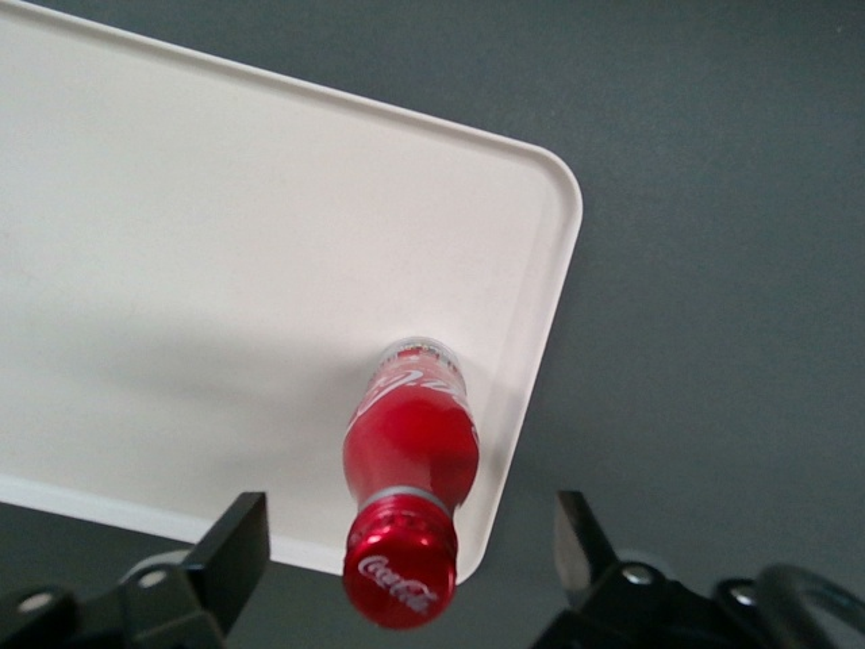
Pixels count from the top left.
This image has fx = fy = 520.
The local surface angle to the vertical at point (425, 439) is 39°.
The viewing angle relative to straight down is 9°.
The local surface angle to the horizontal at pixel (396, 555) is 3°.
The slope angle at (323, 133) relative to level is 0°.
